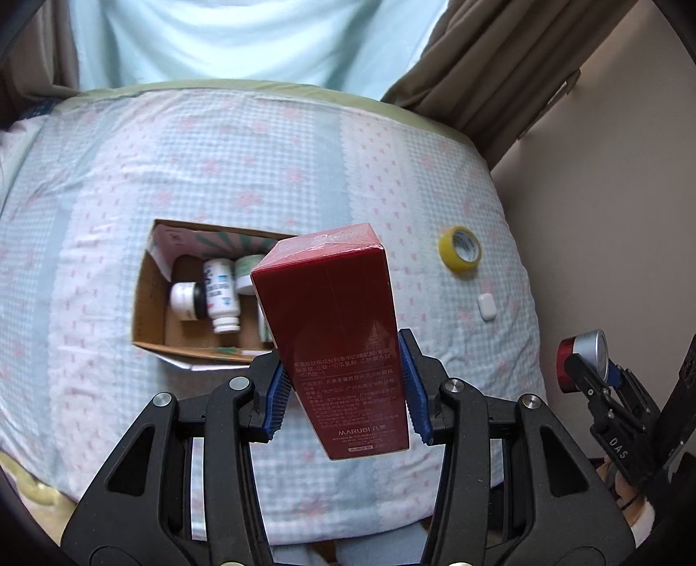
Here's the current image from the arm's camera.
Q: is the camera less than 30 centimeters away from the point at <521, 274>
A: no
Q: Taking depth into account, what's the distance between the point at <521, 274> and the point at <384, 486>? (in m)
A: 0.618 meters
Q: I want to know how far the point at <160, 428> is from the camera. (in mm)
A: 52 millimeters
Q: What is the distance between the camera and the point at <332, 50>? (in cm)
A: 68.2 centimeters
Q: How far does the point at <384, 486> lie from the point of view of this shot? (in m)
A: 0.334 meters
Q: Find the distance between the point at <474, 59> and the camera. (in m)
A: 0.510 meters
